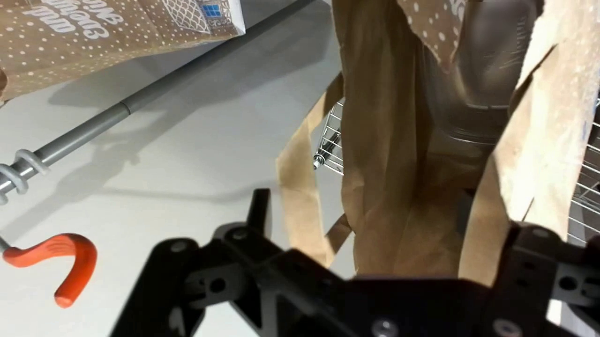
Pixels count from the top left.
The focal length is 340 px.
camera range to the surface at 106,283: 58 cm.
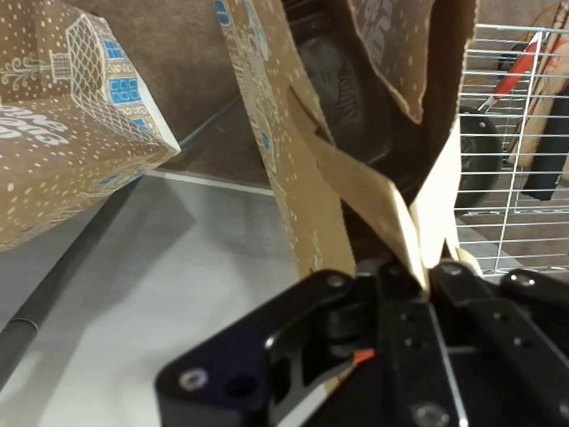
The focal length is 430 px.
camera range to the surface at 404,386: 7 cm.
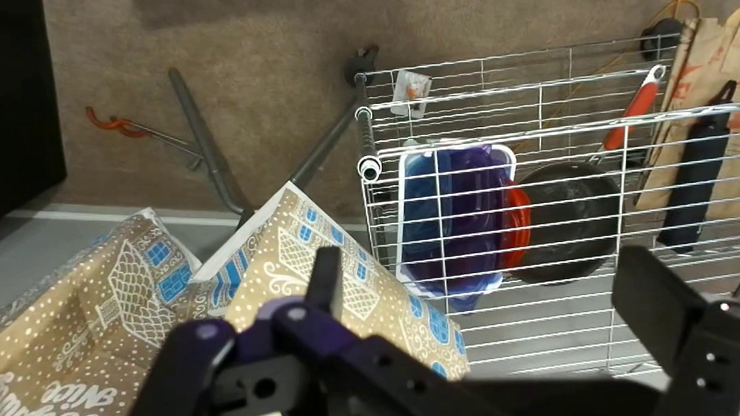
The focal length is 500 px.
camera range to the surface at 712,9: 148 cm.
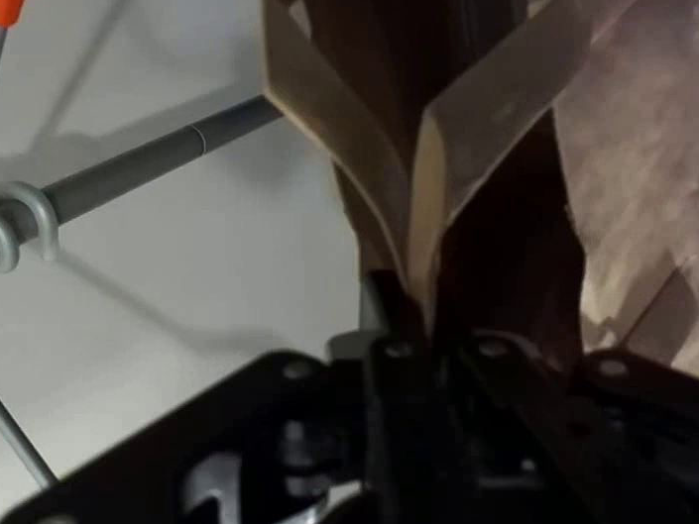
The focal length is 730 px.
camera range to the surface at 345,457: 13 cm.
